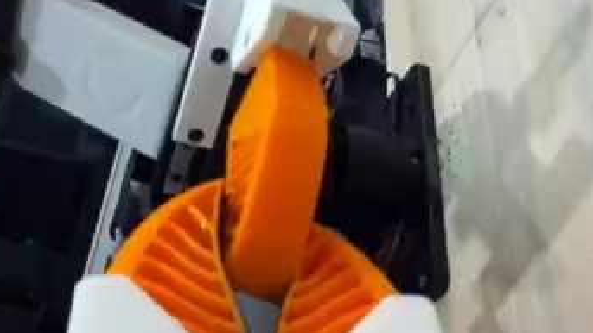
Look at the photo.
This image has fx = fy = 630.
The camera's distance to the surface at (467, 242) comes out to 40.1 cm.
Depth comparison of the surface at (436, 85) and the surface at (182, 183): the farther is the surface at (436, 85).
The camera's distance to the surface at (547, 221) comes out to 33.6 cm.
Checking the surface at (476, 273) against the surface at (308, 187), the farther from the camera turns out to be the surface at (476, 273).
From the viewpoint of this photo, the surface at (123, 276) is 16.6 cm away.
